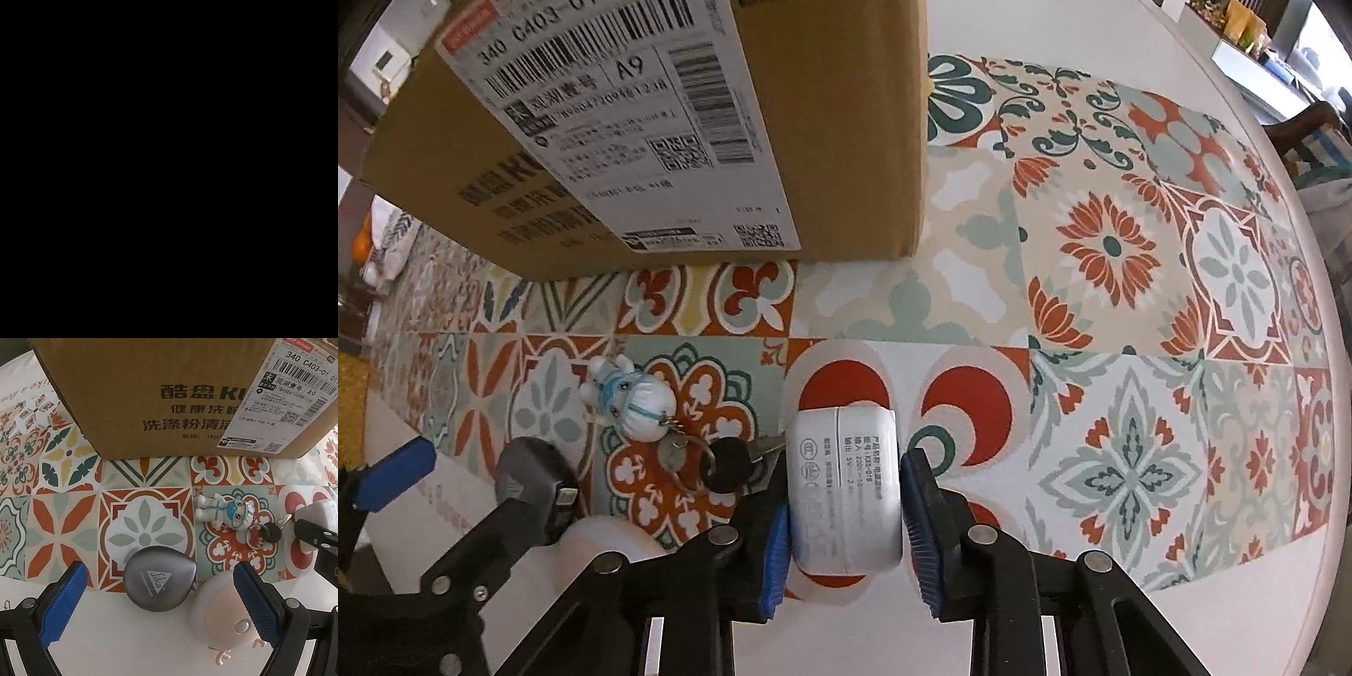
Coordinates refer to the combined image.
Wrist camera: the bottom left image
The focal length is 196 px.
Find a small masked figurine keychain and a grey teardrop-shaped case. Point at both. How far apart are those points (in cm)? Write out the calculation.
Small masked figurine keychain: at (226, 511), depth ≈ 15.5 cm
Grey teardrop-shaped case: at (159, 584), depth ≈ 13.8 cm
Gap in the image plane ≈ 7.7 cm
Depth gap = 15.5 − 13.8 = 1.7 cm
Total distance = √(gap in the image plane² + depth gap²) = √(7.7² + 1.7²) = 7.9 cm
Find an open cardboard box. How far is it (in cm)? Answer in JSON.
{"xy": [194, 388], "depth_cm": 10.4}
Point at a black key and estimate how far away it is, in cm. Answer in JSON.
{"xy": [272, 533], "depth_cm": 16.4}
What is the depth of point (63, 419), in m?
0.225
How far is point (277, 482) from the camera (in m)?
0.183
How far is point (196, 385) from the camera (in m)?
0.101
